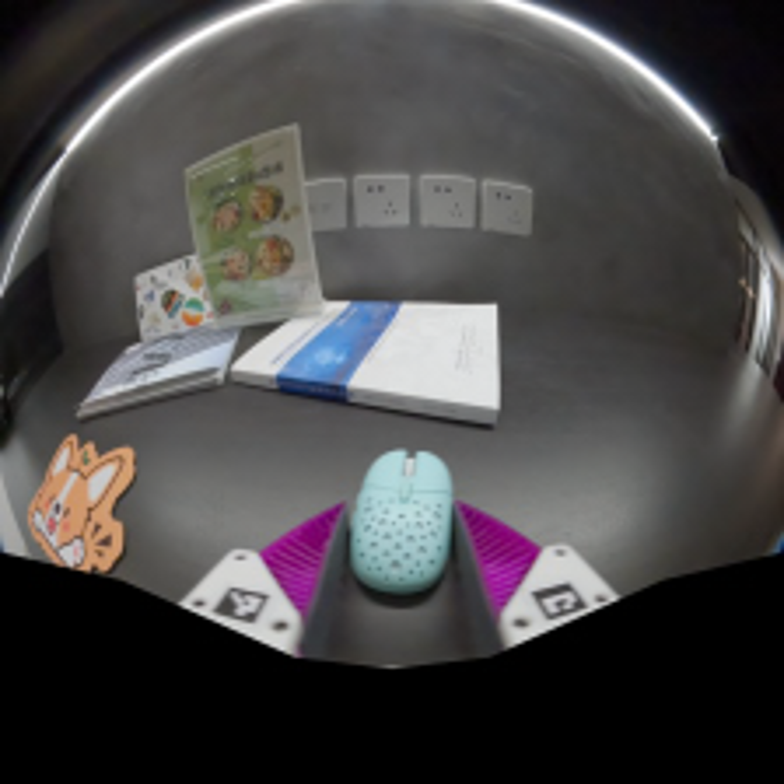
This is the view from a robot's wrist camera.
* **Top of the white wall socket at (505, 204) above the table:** 23 centimeters
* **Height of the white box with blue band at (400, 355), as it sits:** 3 centimeters
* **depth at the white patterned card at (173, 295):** 46 centimeters
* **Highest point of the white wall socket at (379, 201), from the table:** 22 centimeters
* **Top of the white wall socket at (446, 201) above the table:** 22 centimeters
